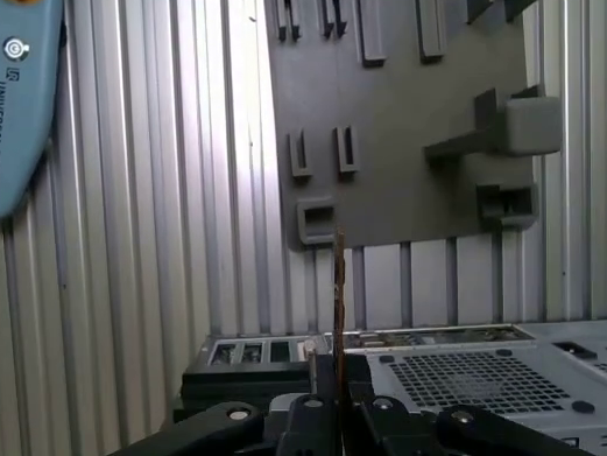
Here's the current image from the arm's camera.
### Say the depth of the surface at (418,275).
381 millimetres

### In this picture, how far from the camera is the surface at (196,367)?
254 millimetres

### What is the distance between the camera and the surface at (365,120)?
363 millimetres

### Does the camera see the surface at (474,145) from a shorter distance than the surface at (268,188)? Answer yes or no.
Yes

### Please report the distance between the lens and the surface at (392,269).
379 millimetres

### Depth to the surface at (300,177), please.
361 millimetres

